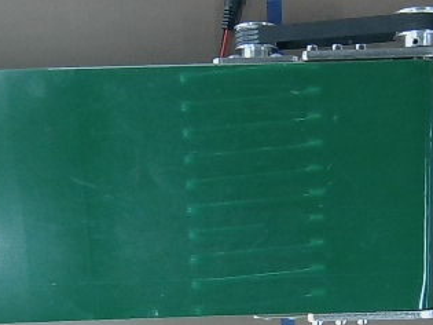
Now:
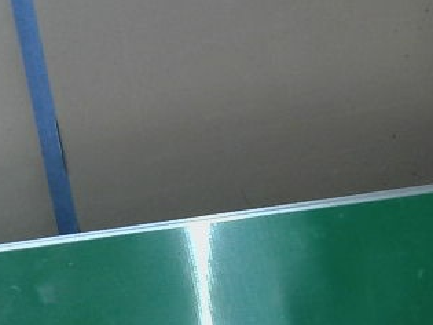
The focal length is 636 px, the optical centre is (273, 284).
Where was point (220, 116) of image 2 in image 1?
[30, 32]
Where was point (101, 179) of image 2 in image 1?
out of view
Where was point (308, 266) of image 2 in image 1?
[69, 99]
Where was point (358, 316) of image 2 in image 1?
[93, 126]
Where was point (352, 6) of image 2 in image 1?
out of view
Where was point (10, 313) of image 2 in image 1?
out of view
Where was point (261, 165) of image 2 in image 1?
[53, 64]
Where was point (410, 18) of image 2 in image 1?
out of view
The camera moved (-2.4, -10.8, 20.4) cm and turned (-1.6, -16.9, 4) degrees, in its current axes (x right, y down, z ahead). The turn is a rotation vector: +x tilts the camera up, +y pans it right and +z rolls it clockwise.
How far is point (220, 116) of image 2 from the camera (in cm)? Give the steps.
Match in image 1: (30, 32)
Lens distortion: small
With the camera's turn undone = (30, 32) rotated by (1.6, 16.9, -4) degrees = (211, 39)
Parallax in y = 39 - 116 = -77 px
Pixels from centre = 39 - 284 = -245 px
Depth = (focal length × move down - pixels from centre × move ahead) / parallax = (636 × (-10.8) - (-245) × 20.4) / (-77) = (-6868.8 - (-4998)) / (-77) = -1870.8 / (-77) = 24.3 cm
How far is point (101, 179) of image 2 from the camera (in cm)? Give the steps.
Match in image 1: out of view, so can't triangulate
Depth ≈ 27.0 cm
